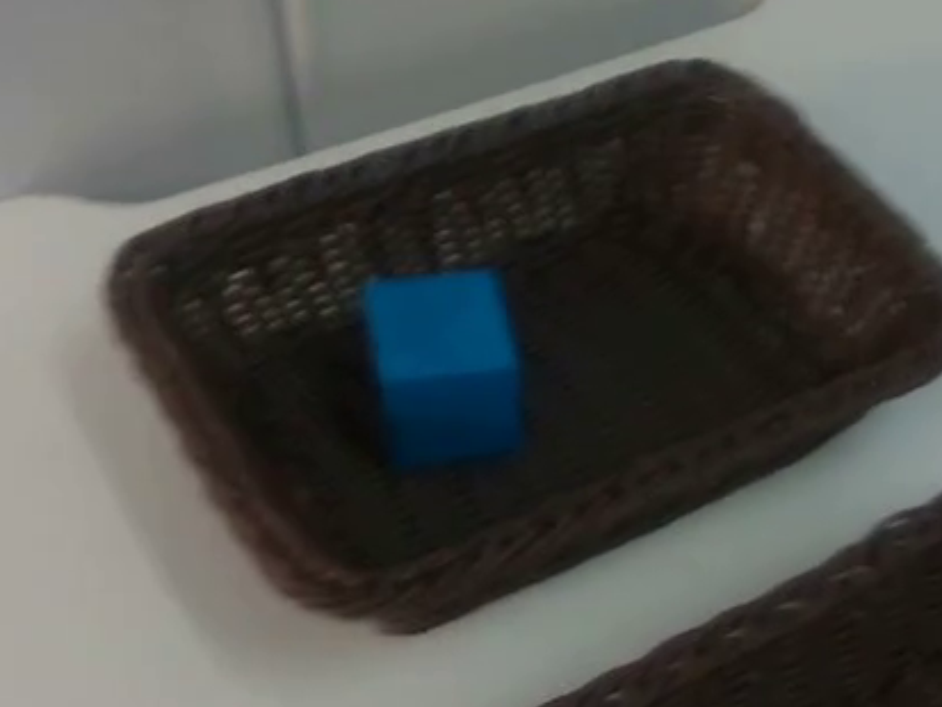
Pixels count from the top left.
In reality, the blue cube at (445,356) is 50 millimeters wide.
